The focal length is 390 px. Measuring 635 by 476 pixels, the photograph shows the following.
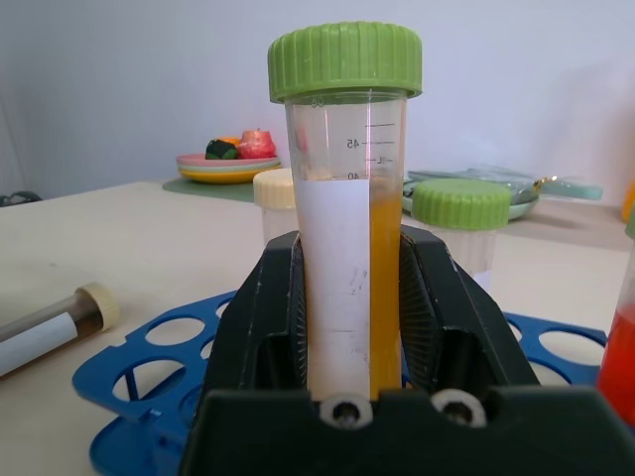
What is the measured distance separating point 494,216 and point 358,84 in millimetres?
90

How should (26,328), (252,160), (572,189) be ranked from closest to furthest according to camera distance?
1. (26,328)
2. (572,189)
3. (252,160)

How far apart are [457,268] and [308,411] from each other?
4.1cm

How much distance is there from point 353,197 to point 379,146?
0.48 inches

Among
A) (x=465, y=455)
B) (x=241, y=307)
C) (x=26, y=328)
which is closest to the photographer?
(x=465, y=455)

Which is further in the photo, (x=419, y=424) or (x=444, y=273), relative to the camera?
(x=444, y=273)

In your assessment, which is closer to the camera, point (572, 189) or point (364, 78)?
point (364, 78)

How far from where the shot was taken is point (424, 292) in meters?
0.073

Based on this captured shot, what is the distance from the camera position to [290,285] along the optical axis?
0.077 meters

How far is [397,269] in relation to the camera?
9.2 cm

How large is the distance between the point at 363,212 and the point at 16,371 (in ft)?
0.836

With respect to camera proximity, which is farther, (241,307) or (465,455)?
(241,307)

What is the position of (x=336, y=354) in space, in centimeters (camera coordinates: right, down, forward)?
(0.5, 2.8, 9.2)

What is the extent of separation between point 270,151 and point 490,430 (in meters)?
0.807

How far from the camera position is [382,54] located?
0.076m

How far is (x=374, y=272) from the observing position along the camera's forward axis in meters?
0.087

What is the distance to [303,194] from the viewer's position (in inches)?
3.47

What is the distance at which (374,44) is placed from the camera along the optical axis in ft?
0.246

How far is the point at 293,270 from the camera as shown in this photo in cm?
8.3

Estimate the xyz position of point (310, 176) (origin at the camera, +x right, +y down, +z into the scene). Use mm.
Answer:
(-1, -13, 86)

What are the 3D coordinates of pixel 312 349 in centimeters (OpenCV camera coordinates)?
(-0.1, 2.8, 9.5)

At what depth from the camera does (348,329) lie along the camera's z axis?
0.089 metres
